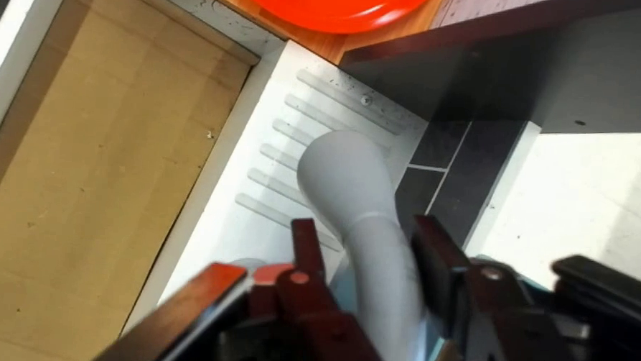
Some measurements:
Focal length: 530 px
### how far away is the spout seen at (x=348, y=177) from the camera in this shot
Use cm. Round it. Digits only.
19

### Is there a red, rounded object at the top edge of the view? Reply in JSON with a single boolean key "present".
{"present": true}

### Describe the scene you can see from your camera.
A grey, curved tap-like piece stands in front of a white ridged surface, with dark gripper parts along the bottom of the view. To the left is an open area with a flat, brown cardboard-like base, and to the right are dark panels and a white surface. Part of a glossy red rounded object rests on a wood-coloured surface at the top.

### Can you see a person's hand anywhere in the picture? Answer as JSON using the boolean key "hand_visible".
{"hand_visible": false}

